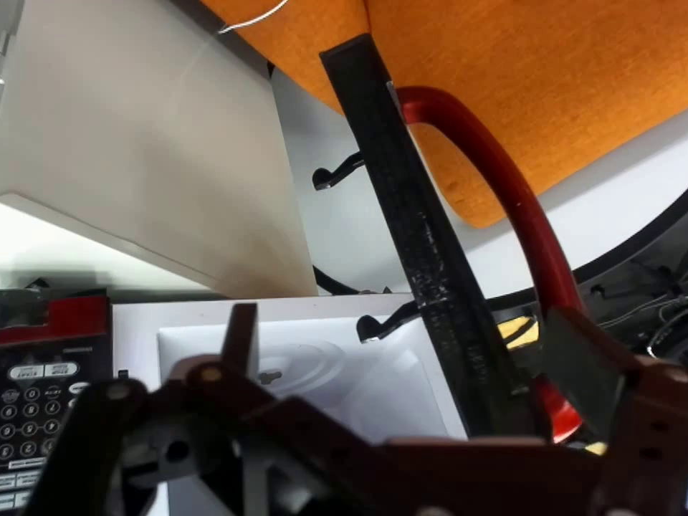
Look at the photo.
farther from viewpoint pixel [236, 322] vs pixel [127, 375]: pixel [127, 375]
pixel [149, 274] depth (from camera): 0.505 m
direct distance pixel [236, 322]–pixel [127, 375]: 0.357 m
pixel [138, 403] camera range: 0.103 m
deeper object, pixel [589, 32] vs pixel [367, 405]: pixel [589, 32]
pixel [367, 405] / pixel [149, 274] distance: 0.336 m
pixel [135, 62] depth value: 0.668 m
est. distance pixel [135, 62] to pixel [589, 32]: 0.673 m
